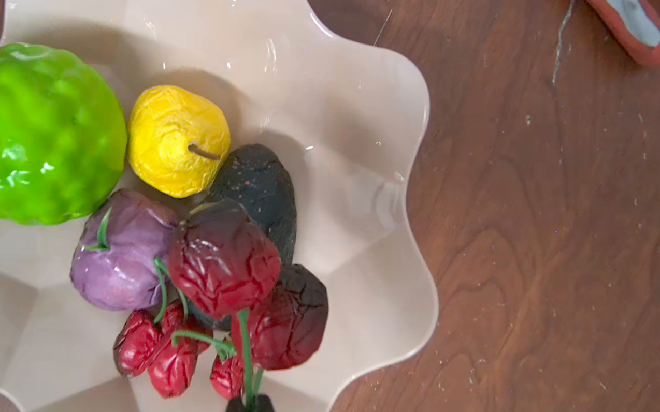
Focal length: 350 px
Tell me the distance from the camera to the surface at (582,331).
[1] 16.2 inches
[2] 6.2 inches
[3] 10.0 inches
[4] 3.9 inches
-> 3
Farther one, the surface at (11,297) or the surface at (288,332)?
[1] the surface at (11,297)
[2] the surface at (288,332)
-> 1
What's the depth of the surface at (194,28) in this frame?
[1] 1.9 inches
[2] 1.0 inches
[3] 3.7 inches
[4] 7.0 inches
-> 4
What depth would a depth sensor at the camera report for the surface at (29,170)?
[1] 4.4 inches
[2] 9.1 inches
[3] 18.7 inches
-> 1
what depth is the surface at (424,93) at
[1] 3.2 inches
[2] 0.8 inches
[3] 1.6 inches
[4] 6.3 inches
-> 4
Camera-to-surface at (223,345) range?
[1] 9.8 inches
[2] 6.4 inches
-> 2
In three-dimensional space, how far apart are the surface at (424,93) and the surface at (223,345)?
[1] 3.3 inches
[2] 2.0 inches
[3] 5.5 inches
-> 3
